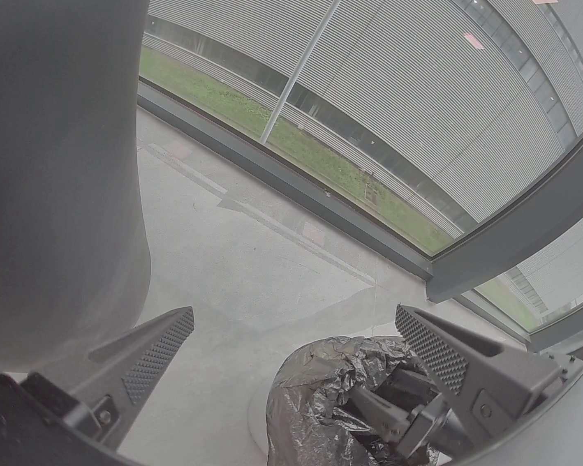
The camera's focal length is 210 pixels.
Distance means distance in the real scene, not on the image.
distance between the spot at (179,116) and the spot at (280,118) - 12.3 inches
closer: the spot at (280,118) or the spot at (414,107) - the spot at (414,107)
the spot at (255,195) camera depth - 22.8 inches
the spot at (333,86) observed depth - 17.9 inches
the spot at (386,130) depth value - 19.5 inches
